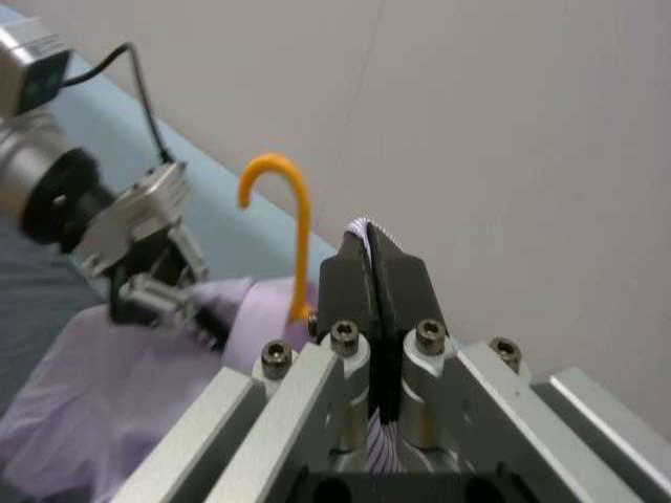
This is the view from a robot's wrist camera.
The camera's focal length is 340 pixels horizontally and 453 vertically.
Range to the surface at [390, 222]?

Approximately 26.5 inches.

